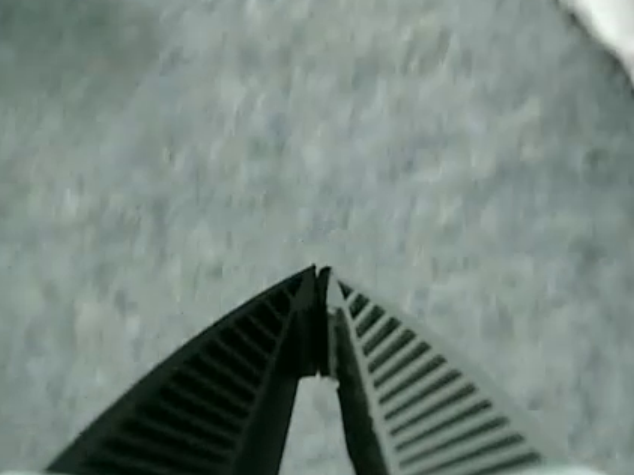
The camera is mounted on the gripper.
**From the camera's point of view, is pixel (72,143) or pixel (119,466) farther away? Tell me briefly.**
That would be pixel (72,143).

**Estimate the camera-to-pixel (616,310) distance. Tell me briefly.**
It's roughly 201 mm from the lens.

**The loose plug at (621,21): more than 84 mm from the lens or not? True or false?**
true

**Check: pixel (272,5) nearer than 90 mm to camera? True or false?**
false

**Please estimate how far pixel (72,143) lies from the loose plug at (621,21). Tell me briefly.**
I get 156 mm.

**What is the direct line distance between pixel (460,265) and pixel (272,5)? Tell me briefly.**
approx 92 mm

